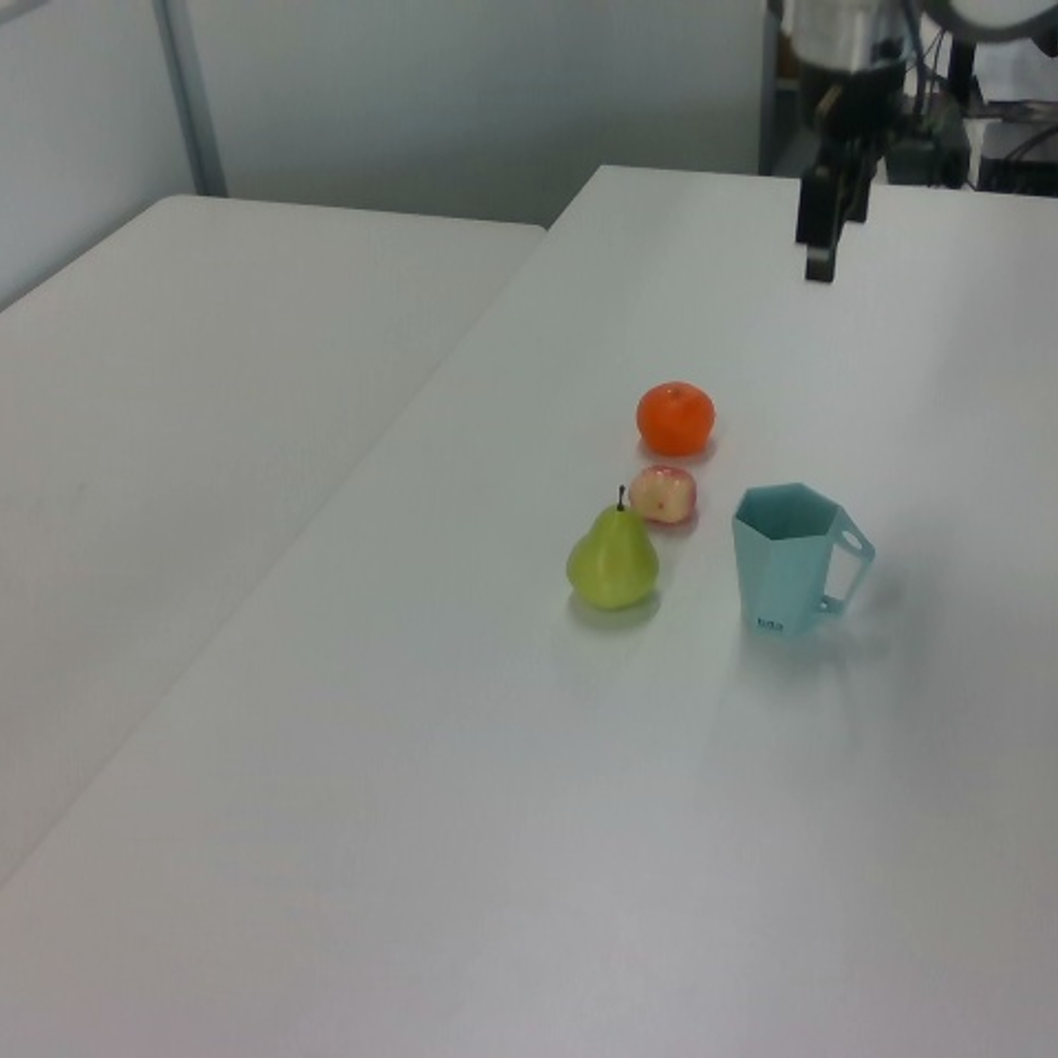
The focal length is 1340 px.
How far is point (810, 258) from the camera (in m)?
1.020
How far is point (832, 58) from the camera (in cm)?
92.2
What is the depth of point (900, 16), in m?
0.901
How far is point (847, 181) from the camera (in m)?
0.995
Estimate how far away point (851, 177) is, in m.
0.994
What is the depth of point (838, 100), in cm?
94.7
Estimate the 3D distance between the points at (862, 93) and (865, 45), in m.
0.039
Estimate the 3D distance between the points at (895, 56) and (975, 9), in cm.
12.1
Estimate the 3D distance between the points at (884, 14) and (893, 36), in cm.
1.9
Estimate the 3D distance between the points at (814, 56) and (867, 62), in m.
0.037
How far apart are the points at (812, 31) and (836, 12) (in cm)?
2.5
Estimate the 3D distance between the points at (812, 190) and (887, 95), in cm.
8.1
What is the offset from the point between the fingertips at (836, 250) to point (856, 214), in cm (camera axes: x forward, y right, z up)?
2.1, 2.1, 3.3
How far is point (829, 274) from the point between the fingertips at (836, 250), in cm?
5.1
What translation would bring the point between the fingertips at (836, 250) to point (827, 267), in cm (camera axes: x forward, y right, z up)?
-4.4, -1.7, -2.3
